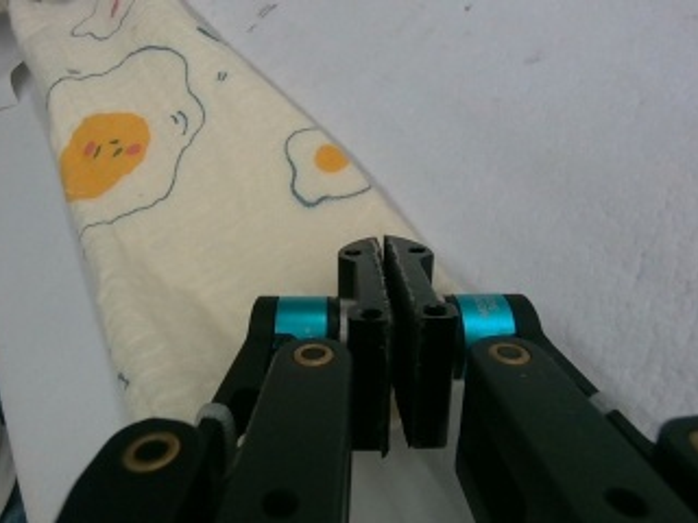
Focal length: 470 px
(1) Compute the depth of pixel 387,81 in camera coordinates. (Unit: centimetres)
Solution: Roughly 14.7cm
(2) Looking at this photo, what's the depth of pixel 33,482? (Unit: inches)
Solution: Roughly 5.2in
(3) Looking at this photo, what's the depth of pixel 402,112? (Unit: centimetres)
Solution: Roughly 14.0cm
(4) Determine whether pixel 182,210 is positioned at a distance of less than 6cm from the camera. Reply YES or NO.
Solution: NO
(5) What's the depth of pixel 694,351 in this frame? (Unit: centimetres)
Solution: Roughly 9.1cm
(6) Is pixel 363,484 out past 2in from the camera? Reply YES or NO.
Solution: YES
